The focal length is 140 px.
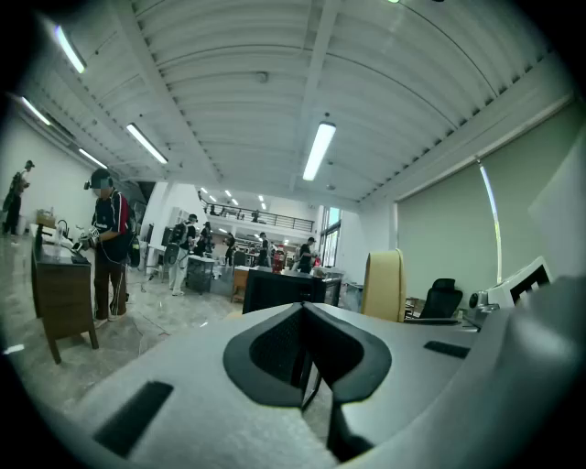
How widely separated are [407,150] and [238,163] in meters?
3.074

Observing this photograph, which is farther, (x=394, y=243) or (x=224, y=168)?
(x=224, y=168)

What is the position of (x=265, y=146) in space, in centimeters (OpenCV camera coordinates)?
(-51.7, -147.8, 206.2)

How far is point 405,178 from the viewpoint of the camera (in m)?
1.948

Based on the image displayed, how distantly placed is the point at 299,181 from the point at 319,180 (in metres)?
0.450

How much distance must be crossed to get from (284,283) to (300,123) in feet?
6.104

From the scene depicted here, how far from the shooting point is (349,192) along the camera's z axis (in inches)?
125.95

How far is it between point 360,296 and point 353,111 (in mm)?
2511

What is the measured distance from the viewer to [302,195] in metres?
3.368

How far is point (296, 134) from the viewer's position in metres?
1.753

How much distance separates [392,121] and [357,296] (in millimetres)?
2480

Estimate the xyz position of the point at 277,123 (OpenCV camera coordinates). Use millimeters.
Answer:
(-246, -1515, 1582)

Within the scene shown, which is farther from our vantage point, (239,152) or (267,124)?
(239,152)

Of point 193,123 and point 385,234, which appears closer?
point 193,123

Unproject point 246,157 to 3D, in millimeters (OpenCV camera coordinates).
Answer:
(-950, -1493, 2391)

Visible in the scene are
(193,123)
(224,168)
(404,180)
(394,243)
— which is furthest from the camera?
(224,168)

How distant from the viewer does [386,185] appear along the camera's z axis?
8.022 feet

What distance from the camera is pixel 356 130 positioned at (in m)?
1.495

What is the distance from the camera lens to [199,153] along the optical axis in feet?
6.966

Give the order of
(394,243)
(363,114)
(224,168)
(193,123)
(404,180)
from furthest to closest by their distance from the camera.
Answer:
(224,168)
(394,243)
(404,180)
(193,123)
(363,114)

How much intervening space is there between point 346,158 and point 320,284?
7.262ft

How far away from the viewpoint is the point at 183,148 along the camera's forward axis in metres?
2.104

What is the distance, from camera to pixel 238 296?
2646 millimetres
